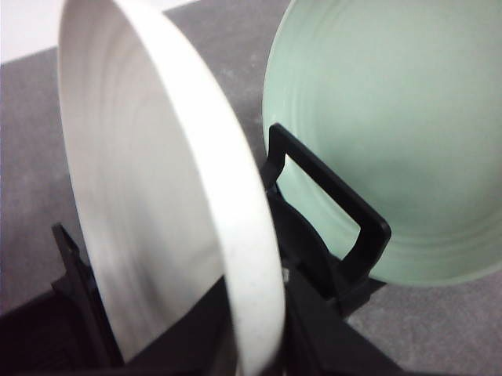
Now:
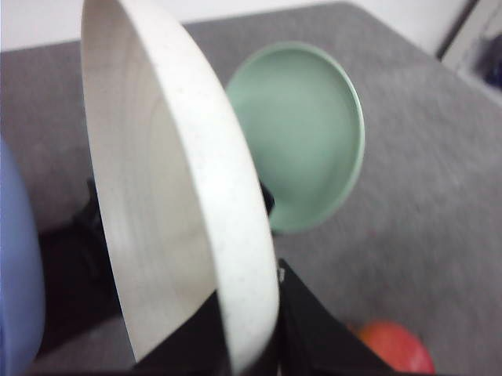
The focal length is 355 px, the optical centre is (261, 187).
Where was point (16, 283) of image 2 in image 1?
out of view
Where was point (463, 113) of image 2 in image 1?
out of view
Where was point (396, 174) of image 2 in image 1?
out of view
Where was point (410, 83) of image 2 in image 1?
out of view
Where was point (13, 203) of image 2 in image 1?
out of view
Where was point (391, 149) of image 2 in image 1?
out of view
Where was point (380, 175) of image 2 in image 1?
out of view
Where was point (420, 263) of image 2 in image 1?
out of view
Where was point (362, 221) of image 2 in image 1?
out of view
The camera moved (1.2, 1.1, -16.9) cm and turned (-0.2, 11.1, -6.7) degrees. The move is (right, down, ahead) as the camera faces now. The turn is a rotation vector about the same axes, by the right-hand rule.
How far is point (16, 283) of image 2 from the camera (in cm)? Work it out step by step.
Match in image 1: out of view, so can't triangulate
Depth by eye ≈ 19.4 cm
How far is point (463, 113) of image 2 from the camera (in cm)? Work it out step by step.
Match in image 1: out of view, so can't triangulate
Depth by eye ≈ 67.0 cm
